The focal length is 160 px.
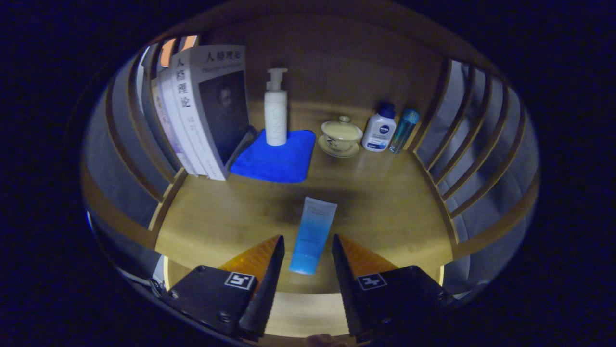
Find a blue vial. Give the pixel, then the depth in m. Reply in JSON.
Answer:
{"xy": [404, 130], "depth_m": 0.281}

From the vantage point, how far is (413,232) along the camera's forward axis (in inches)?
7.40

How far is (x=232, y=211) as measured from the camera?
0.614 ft

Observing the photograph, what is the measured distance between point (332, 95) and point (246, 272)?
303mm

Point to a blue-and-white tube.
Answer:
(311, 236)

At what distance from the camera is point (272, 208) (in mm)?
201

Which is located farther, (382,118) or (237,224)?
(382,118)

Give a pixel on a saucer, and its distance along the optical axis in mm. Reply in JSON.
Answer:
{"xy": [339, 154], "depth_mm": 278}

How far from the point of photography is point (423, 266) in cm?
14.4

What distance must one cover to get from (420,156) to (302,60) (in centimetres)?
35.0

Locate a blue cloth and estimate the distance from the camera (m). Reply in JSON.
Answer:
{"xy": [274, 156], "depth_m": 0.250}

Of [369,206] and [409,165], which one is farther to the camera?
[409,165]

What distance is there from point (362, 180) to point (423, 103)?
247mm

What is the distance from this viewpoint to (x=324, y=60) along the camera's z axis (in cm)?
18.5

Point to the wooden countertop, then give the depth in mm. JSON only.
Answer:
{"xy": [385, 212], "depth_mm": 213}

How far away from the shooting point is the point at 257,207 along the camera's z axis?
0.652 feet

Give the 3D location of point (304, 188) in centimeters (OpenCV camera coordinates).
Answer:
(-1.1, 2.2, 23.1)

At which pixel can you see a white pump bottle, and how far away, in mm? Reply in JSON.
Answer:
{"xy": [275, 108], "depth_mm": 228}

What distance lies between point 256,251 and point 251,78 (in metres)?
0.296

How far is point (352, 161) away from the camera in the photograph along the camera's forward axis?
284 mm

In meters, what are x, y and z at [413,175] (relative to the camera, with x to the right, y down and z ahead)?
(0.213, 0.000, 0.277)

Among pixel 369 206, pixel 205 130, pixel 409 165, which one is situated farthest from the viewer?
pixel 409 165

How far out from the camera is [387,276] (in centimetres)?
6.1
